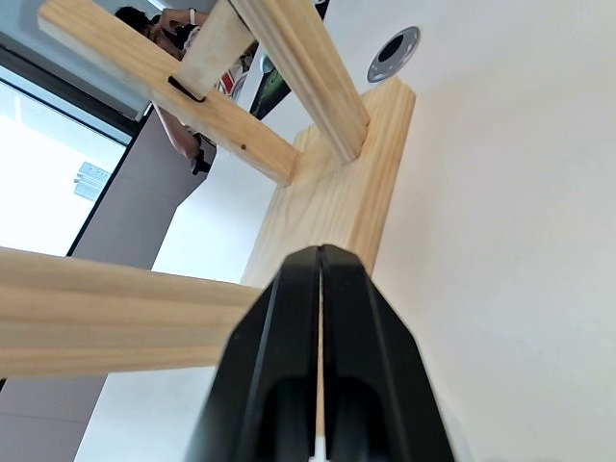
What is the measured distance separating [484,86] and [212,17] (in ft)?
0.57

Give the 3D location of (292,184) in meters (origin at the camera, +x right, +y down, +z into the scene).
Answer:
(-0.021, -0.056, 0.273)

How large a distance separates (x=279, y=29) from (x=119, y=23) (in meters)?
0.14

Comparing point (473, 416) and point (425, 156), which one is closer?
point (473, 416)

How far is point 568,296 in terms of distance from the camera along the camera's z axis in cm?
10.6

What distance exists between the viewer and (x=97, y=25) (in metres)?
0.20

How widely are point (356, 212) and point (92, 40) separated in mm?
212

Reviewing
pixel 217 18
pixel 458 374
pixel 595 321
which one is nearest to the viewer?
pixel 595 321

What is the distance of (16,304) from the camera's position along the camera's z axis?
115 millimetres

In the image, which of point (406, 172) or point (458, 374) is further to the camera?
point (406, 172)

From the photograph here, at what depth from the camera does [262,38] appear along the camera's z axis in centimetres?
16.6

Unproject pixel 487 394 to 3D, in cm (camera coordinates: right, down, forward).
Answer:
(6.6, 5.8, 11.2)

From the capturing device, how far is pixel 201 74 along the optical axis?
0.21 metres

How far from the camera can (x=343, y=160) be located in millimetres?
217

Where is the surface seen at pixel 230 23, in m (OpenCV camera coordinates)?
(-0.050, -0.133, 0.176)

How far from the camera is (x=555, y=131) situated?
0.440ft

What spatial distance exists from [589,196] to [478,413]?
9.5 centimetres

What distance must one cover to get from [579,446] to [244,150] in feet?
0.85

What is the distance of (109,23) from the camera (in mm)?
203

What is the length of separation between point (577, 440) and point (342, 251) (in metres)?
0.09

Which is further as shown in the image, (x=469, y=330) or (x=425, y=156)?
(x=425, y=156)

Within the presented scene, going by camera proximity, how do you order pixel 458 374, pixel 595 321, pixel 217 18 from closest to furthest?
1. pixel 595 321
2. pixel 458 374
3. pixel 217 18

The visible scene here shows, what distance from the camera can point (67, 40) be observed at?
19.4 cm
